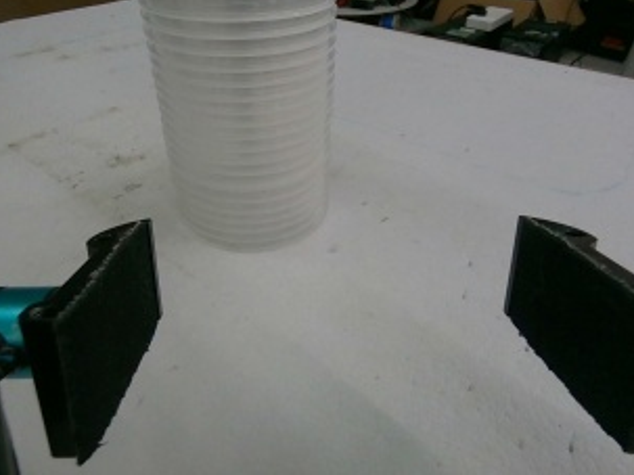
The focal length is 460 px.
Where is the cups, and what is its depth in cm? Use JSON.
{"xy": [245, 107], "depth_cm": 15.4}
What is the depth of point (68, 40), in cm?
44.4
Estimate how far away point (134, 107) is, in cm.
31.1
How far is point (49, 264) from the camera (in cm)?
18.6
